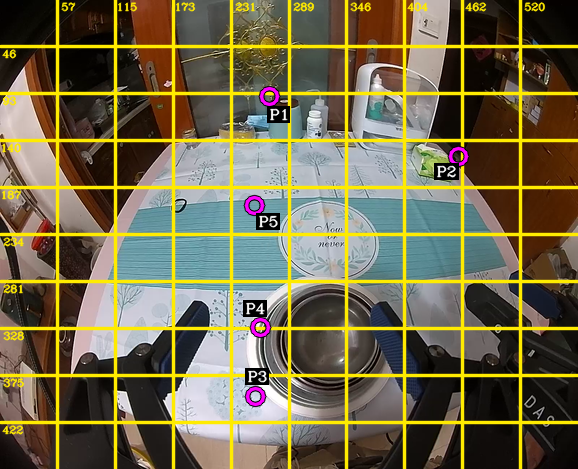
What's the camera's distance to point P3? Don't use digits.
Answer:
Twenty-six centimetres.
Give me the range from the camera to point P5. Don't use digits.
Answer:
Forty-nine centimetres.
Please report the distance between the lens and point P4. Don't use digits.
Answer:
Thirty-one centimetres.
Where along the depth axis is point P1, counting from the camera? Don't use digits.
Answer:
Sixty-six centimetres.
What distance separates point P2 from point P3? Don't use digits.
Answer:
Three hundred twenty-four centimetres.
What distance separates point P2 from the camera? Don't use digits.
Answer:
Two hundred nine centimetres.
